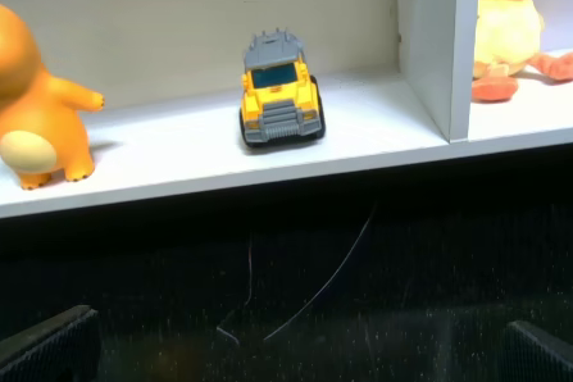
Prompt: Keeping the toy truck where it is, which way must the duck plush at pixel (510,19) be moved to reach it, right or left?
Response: left

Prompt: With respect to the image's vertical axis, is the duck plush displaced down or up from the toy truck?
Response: up

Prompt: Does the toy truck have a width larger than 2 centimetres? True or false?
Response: true

